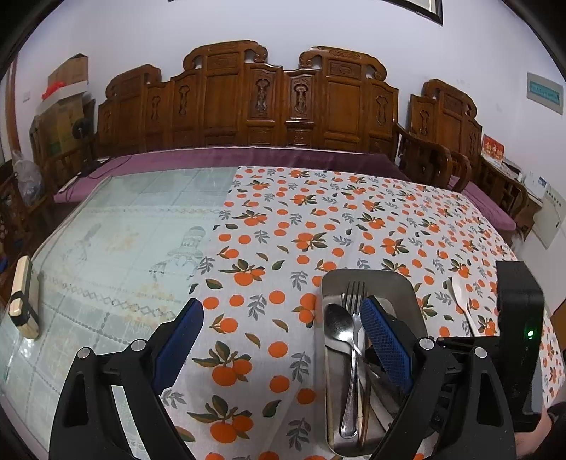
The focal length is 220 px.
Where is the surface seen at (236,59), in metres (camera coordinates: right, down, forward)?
(-0.264, -1.042, 0.908)

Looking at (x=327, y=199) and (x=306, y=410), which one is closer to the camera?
(x=306, y=410)

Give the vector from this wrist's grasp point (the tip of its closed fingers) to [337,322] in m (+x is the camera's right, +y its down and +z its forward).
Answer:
(0.062, 0.057, 0.096)

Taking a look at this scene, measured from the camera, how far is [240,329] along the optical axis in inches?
9.61

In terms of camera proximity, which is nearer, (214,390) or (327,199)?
(214,390)

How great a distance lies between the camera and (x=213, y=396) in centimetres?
17.8

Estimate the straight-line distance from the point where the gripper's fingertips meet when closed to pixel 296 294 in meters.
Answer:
0.16

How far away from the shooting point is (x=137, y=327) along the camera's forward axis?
0.755 feet

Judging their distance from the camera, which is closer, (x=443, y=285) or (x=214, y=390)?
(x=214, y=390)

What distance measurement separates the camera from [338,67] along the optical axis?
3.019ft

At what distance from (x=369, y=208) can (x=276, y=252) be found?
0.26 metres

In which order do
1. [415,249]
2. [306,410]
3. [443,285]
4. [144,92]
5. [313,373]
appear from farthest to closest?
[144,92], [415,249], [443,285], [313,373], [306,410]

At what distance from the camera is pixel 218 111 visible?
106.7 cm

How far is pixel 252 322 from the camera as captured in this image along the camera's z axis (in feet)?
0.83

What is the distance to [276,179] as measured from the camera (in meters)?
0.55

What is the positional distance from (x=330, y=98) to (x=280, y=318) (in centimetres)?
121.3

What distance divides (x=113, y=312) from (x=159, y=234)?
181mm

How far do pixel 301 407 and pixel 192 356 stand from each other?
13.3cm

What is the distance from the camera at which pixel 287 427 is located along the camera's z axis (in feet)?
0.52

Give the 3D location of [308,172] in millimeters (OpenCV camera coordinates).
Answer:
(75, -197, 600)

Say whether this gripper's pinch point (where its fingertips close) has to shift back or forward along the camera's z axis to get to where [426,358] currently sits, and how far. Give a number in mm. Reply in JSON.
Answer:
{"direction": "back", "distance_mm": 71}

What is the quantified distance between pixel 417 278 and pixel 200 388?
0.35m

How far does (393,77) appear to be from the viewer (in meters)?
0.92

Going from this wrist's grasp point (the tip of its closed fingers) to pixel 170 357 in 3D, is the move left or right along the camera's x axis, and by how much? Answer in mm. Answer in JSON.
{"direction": "left", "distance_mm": 45}

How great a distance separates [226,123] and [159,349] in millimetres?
1286

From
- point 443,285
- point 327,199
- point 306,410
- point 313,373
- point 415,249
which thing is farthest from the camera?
point 327,199

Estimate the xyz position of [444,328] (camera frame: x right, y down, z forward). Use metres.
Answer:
(0.242, 0.131, 0.237)
